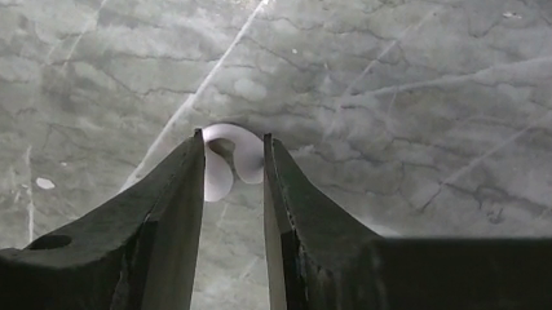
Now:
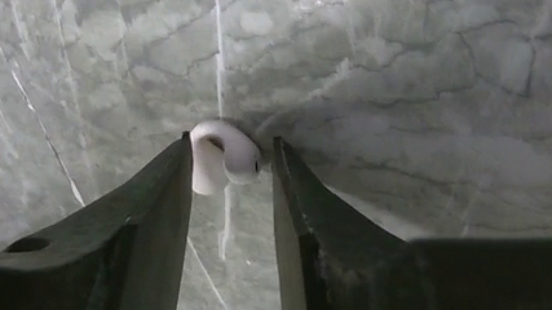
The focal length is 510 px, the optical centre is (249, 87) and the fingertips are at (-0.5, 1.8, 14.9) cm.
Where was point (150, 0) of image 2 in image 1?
[146, 22]
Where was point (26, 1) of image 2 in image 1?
out of view
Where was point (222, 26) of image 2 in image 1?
[214, 77]
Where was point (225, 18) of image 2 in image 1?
[221, 73]
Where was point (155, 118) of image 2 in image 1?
[72, 112]
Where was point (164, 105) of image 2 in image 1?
[94, 106]
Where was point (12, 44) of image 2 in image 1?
out of view
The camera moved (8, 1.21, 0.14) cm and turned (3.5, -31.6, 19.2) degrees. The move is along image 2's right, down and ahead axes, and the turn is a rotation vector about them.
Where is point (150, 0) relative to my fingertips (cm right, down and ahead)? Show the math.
In image 1: (146, 22)
Lens distortion: small
Without the rotation = (146, 22) rotated by (-3.5, 31.6, -19.2) degrees = (419, 42)
Parallax in x = 419 - 150 = 269 px
Pixels from centre = 419 - 249 = 170 px
Depth = (focal length × move right - pixels from centre × move ahead) / parallax = (510 × 8 - 170 × 0.14) / 269 = (4080 - 23.8) / 269 = 4056.2 / 269 = 15.1 cm
Right of the camera = (x - centre x) × depth / focal length = (150 - 249) × 15.1 / 510 = -2.9 cm
Down from the camera = (y - centre y) × depth / focal length = (0 - 87) × 15.1 / 510 = -2.6 cm
From the fingertips = (right, down, depth) - fingertips = (-2.9, -2.6, 15.1) - (-0.5, 1.8, 14.9) = (-2.4, -4.4, 0.2) cm
Is that point where the fingertips would close? no
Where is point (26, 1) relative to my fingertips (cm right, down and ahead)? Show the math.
In image 1: out of view, so can't triangulate
Estimated depth ≈ 19.5 cm
Right of the camera = (x - centre x) × depth / focal length = (26 - 249) × 19.5 / 510 = -8.5 cm
Down from the camera = (y - centre y) × depth / focal length = (1 - 87) × 19.5 / 510 = -3.3 cm
From the fingertips = (right, down, depth) - fingertips = (-8.5, -3.3, 19.5) - (-0.5, 1.8, 14.9) = (-8.0, -5.1, 4.6) cm
Is that point where the fingertips would close? no
